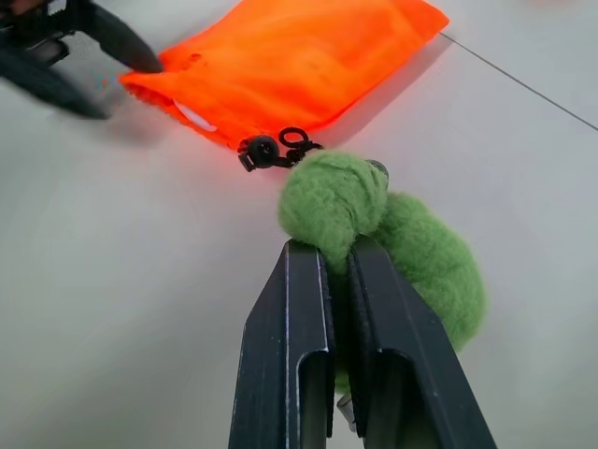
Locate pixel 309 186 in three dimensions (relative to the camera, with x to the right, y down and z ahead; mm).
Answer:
(4, -9, 88)

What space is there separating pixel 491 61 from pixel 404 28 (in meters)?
0.072

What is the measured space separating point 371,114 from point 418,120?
32mm

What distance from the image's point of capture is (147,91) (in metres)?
0.262

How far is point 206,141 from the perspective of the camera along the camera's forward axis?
25.6 centimetres

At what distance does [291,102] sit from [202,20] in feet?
0.502

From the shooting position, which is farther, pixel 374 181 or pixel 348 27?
pixel 348 27

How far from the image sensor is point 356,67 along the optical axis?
0.256m

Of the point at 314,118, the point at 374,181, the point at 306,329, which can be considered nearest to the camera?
the point at 306,329

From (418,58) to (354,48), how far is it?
58 millimetres

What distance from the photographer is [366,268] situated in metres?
0.073

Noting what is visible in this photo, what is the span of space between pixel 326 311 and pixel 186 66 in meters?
0.246

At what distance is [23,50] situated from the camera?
228 millimetres

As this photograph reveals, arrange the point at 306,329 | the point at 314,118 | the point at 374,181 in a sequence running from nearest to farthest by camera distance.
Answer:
the point at 306,329
the point at 374,181
the point at 314,118

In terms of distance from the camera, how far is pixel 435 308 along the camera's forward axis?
9.1 centimetres

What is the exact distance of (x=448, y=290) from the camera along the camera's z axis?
0.093m

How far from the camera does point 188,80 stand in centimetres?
24.7

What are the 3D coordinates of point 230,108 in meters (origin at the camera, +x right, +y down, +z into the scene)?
(-0.042, -0.076, 0.240)

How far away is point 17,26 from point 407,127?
0.257m

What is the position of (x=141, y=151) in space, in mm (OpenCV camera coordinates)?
(-105, -50, 253)

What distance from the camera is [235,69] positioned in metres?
0.251

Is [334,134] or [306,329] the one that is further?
[334,134]

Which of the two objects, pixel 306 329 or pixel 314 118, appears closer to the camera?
pixel 306 329
